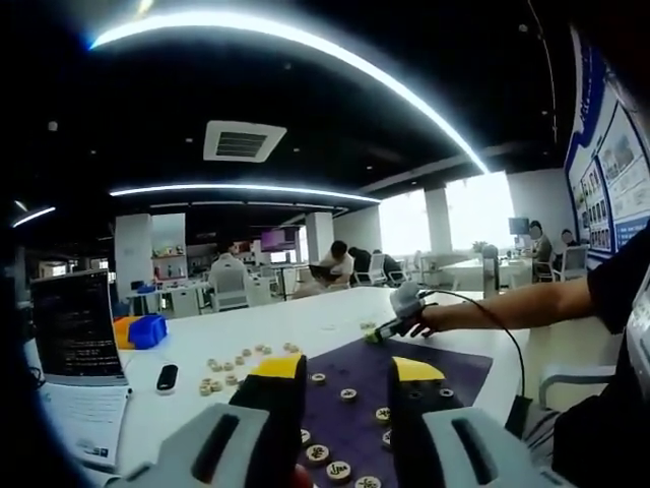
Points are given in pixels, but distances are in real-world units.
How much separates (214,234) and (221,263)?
3.292 metres

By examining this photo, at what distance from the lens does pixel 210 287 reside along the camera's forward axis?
2.452 m

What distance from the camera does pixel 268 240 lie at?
343.1 centimetres

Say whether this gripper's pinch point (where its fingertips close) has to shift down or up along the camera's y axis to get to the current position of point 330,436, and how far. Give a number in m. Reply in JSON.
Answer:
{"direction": "down", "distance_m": 0.184}

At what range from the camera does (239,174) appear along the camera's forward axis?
3376 mm

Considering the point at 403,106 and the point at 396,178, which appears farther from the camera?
the point at 396,178

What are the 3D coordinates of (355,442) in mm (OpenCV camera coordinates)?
(20, 232, 204)

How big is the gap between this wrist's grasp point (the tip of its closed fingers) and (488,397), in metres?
0.308

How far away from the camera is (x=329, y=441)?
0.208 m

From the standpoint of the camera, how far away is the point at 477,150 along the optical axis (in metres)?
3.068

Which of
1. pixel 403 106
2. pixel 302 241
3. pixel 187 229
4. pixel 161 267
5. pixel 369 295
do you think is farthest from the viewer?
pixel 302 241

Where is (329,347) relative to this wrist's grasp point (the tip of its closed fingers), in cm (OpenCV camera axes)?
(-2.7, 17.7, 41.9)

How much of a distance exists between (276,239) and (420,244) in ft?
11.909

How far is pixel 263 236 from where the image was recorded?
345.6 centimetres

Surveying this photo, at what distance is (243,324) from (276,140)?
2328mm

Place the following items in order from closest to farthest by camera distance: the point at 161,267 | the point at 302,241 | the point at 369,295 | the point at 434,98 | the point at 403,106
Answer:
the point at 369,295 → the point at 434,98 → the point at 403,106 → the point at 161,267 → the point at 302,241

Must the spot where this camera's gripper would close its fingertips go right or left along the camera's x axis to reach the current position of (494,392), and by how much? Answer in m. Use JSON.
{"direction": "right", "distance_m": 0.253}

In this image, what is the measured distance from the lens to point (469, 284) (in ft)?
7.402

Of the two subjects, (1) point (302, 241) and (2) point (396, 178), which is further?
(1) point (302, 241)

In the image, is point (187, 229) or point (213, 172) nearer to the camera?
point (213, 172)

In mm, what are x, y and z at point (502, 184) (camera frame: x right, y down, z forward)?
(3590, -1723, 3538)

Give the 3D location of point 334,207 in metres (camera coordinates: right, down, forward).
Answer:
(-0.178, -1.630, 6.325)

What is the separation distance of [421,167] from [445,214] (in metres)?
1.319

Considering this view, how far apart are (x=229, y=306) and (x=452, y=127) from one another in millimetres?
3758

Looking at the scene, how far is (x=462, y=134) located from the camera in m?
2.626

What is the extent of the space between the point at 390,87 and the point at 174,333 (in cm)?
240.5

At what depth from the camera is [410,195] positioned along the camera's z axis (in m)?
5.378
